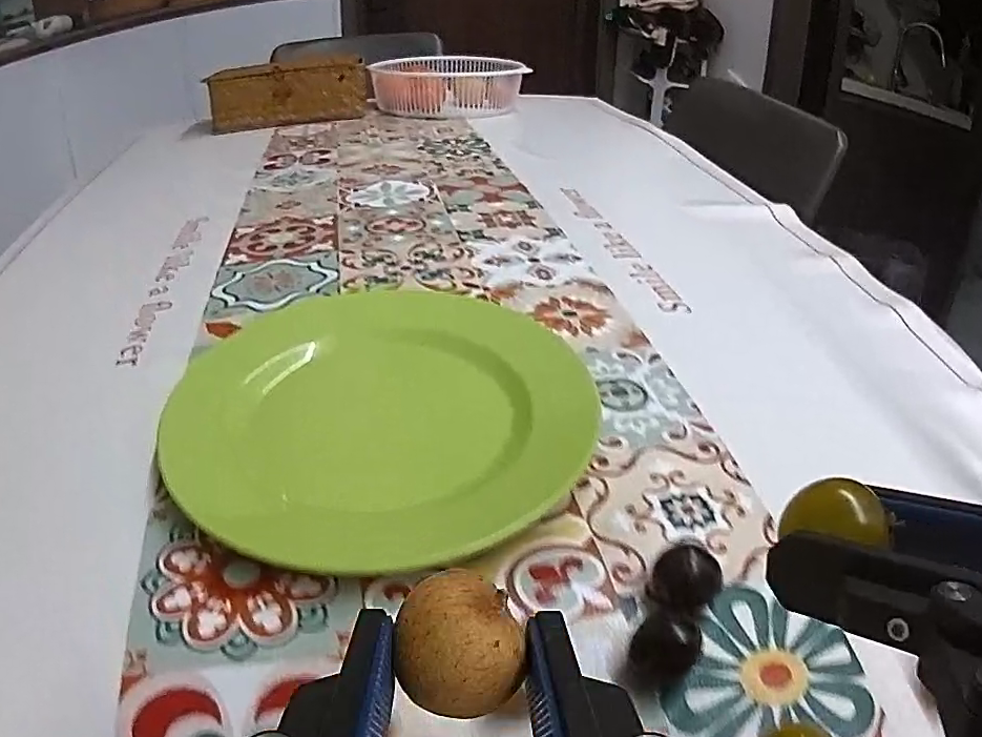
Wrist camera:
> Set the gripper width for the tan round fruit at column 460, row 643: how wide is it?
0.9in
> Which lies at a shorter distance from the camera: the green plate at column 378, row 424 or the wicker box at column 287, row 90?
the green plate
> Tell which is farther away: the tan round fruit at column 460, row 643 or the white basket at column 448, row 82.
the white basket
